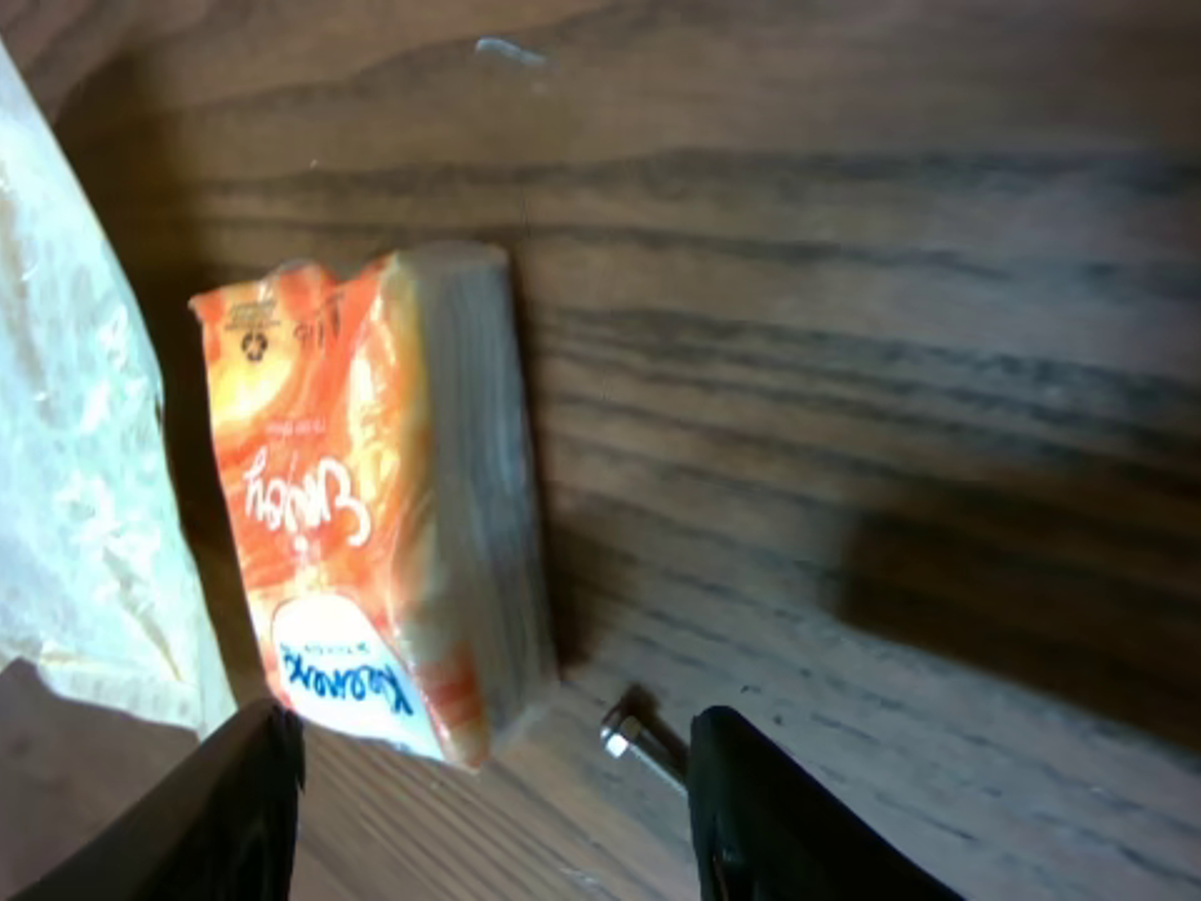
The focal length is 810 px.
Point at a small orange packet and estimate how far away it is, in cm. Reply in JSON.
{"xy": [366, 396], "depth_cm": 10.9}
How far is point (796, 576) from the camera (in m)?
0.109
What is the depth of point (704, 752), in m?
0.090
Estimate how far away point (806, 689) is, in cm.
11.1
